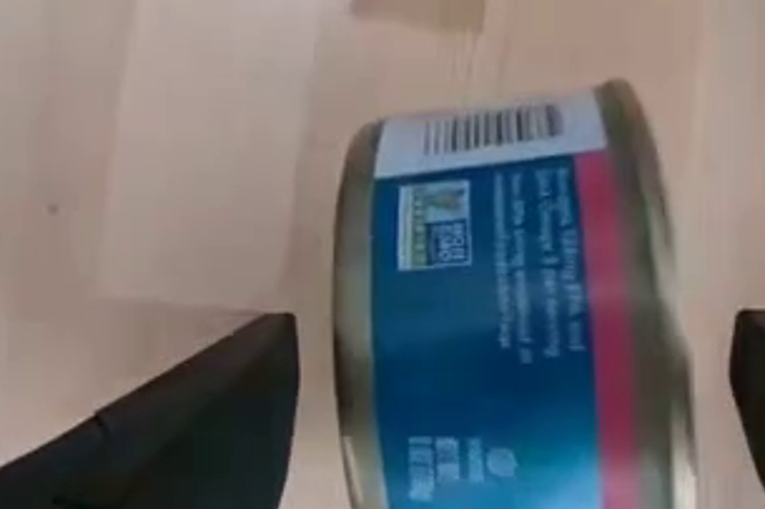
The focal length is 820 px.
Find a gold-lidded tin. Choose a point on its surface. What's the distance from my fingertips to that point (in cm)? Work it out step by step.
Where the fingertips would meet: at (525, 349), depth: about 10.9 cm
Gold-lidded tin: at (510, 347), depth: about 10.0 cm
Ahead = object depth - fingertip depth = 10.0 - 10.9 = -0.9 cm
Right of the fingertips: about -0.3 cm
Down from the fingertips: about -0.2 cm
Total distance = sqrt(ahead^2 + right^2 + down^2) = sqrt((-0.9)^2 + (-0.3)^2 + (-0.2)^2) = 1.0 cm
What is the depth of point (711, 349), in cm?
18.3
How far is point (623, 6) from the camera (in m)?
0.190
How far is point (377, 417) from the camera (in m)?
0.103
